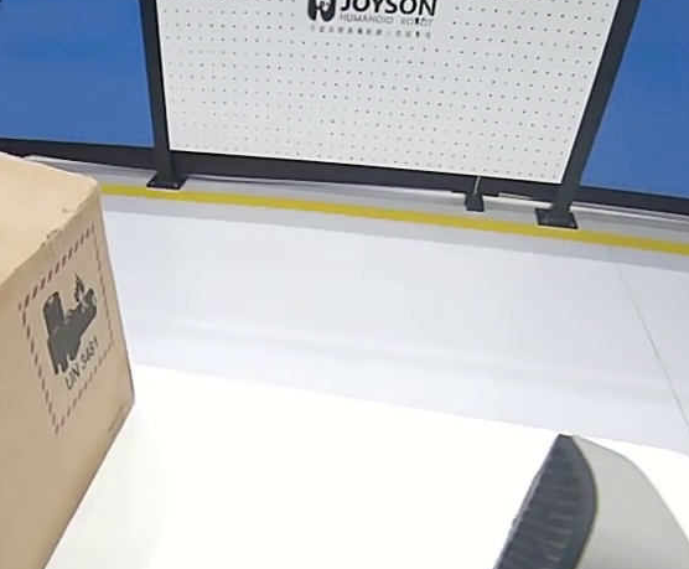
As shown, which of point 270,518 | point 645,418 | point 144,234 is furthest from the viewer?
point 144,234

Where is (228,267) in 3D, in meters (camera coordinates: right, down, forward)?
(-0.372, -0.047, 1.930)

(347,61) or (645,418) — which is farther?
(347,61)

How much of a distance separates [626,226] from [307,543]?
2348 millimetres

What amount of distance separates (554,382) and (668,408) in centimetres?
27.6

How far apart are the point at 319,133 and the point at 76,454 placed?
215.5 cm

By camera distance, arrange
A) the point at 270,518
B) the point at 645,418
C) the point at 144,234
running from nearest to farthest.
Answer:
the point at 270,518 < the point at 645,418 < the point at 144,234

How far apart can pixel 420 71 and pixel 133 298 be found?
4.142 ft

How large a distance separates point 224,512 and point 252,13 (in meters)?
2.155

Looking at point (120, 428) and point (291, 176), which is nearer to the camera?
point (120, 428)

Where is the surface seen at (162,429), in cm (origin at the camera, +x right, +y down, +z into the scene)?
(-12.6, 10.1, 39.6)

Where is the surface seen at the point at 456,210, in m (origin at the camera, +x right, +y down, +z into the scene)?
(0.416, -0.263, 2.405)

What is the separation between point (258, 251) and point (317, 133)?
596 millimetres

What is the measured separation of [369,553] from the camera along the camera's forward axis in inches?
13.10

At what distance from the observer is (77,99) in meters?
2.387

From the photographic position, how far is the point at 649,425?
1464 mm

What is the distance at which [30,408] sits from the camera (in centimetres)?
28.0

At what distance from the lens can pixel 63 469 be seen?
317mm

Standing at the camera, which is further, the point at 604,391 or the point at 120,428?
the point at 604,391

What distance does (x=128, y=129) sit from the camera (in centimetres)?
243.5

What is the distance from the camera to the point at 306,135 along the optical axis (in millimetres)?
2392

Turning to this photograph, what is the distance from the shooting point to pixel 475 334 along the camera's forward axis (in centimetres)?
172.9

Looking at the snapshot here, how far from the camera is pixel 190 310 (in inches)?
67.42
